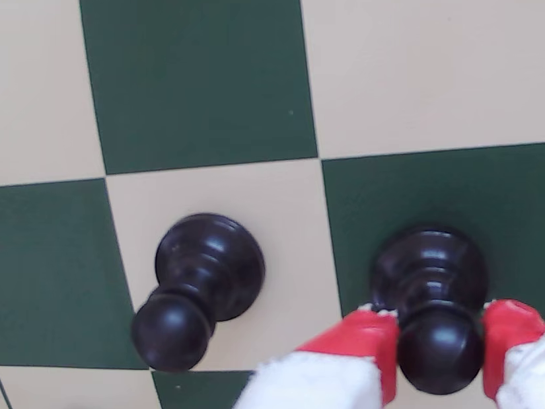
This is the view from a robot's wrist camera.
Query: what is distance between point (277, 32) and the black pawn near (433, 300)
Result: About 46 mm
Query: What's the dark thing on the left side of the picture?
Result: a black chess pawn
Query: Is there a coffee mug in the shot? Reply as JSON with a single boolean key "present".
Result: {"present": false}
Query: is point (428, 43) more distant from the lens than point (95, 216)
Reply YES or NO.
Result: NO
Query: i need the depth for the black pawn near (433, 300)
Result: About 112 mm
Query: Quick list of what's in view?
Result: two black pawns, green and cream chessboard, red and white gripper fingers
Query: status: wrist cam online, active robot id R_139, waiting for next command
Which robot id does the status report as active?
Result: The active robot id is R_139.
Query: Depth of point (440, 378) from the viewer?
Result: About 103 mm
